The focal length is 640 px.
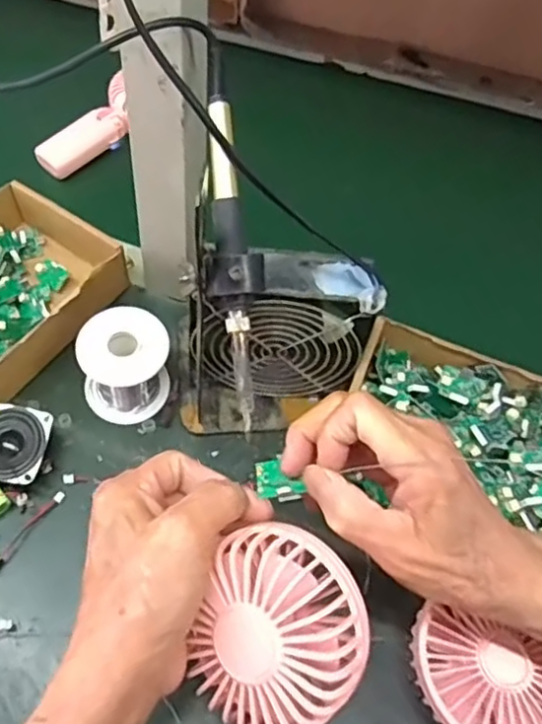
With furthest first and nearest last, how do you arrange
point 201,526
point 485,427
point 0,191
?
point 0,191, point 485,427, point 201,526

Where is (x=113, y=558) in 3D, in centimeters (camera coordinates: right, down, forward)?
(-7.0, 8.6, 28.7)

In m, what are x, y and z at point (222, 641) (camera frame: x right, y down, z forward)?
(-0.024, 0.127, 0.311)

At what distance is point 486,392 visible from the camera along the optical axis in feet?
1.578

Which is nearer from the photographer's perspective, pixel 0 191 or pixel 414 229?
pixel 0 191

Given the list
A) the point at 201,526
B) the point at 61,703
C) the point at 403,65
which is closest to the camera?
the point at 61,703

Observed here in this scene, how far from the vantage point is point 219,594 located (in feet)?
1.024

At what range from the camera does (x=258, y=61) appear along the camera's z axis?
28.43 inches

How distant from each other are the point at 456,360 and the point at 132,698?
1.039 ft

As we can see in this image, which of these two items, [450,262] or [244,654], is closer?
[244,654]

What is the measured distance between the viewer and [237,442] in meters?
0.480

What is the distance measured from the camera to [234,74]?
0.731 metres

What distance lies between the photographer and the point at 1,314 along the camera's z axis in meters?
0.488

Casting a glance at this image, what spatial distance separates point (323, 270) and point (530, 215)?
49.5 cm

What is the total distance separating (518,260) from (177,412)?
1.830 feet

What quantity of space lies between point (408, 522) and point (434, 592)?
0.112 feet

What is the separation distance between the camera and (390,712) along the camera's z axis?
0.410 metres

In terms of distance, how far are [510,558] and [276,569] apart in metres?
0.110

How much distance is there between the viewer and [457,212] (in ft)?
2.749

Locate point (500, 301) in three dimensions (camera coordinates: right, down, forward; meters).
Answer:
(0.300, -0.084, 0.881)

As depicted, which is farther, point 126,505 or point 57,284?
point 57,284

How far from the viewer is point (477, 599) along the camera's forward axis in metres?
0.320

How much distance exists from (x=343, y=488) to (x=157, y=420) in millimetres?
200
